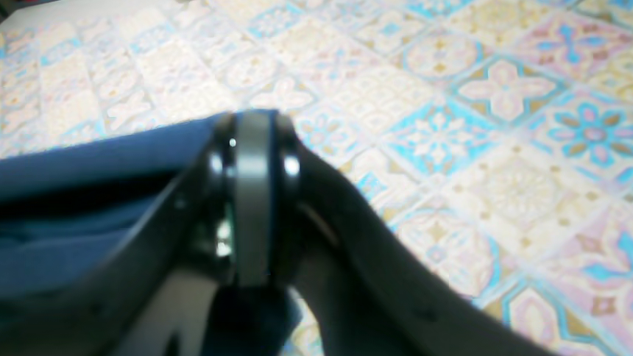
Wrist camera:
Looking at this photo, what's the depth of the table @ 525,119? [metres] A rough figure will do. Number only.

0.39

